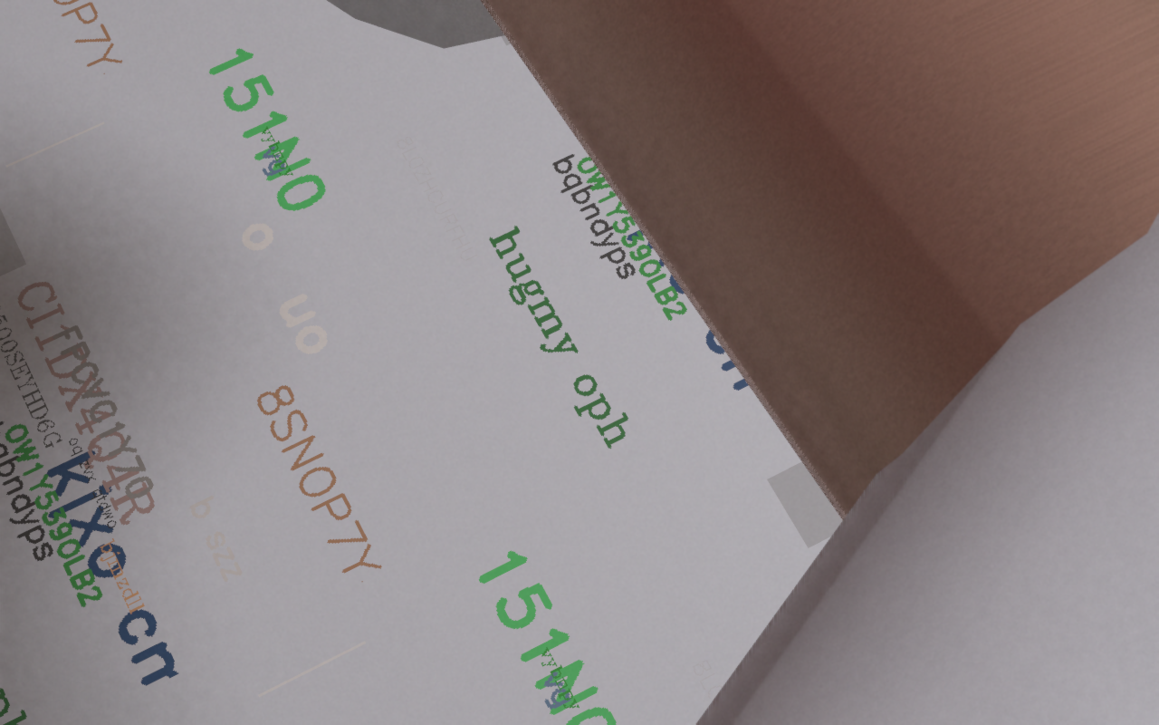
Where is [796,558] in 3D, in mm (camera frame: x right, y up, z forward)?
(55, -50, 542)

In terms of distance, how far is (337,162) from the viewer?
1.933 feet

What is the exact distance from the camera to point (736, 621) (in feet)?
1.758

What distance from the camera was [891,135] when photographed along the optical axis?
0.216 metres

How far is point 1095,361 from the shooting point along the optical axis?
7.46 inches

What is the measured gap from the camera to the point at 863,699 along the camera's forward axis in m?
0.177

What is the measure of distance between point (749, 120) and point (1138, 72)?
0.138 feet

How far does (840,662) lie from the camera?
0.183 metres

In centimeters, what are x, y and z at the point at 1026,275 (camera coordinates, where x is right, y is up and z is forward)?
(4.3, 0.8, 20.3)

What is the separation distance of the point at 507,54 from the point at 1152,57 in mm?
403

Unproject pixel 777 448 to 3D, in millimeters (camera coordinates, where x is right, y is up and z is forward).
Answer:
(52, -22, 554)

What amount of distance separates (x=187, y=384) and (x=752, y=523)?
0.153m

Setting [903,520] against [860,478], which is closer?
[903,520]

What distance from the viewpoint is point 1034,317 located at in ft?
0.660

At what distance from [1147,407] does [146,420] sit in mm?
412

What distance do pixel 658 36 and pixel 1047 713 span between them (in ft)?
0.338

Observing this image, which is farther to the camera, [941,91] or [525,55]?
[525,55]

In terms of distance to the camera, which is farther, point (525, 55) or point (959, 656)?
point (525, 55)

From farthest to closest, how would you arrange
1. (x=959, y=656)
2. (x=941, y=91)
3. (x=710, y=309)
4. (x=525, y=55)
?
(x=525, y=55) → (x=710, y=309) → (x=941, y=91) → (x=959, y=656)

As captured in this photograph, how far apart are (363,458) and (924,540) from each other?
377 millimetres

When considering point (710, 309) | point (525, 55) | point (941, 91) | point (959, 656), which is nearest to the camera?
point (959, 656)

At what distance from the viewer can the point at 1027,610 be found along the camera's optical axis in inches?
6.79

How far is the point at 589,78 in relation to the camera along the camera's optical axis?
0.256 metres
